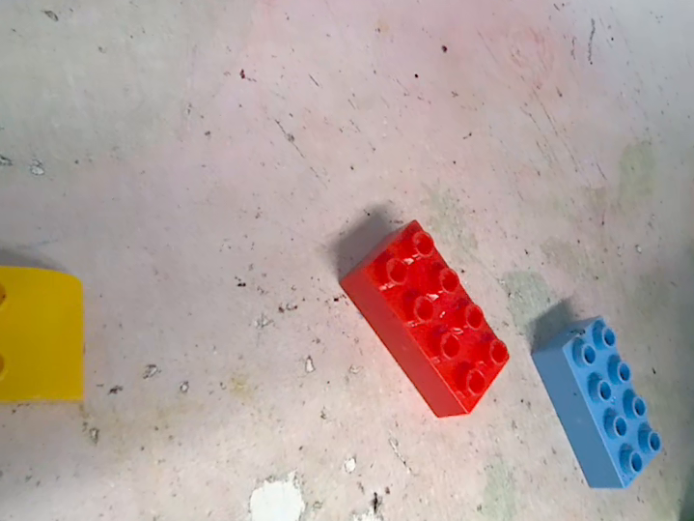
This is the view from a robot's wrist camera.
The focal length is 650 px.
Which object lies further away from the lens, the point at (402, 142) or the point at (112, 82)?

point at (402, 142)

Checking: how far is the point at (398, 212) from my camera right now? Give it in inches. Digits only.

10.3

The point at (574, 454) closer than the point at (323, 347)?

no

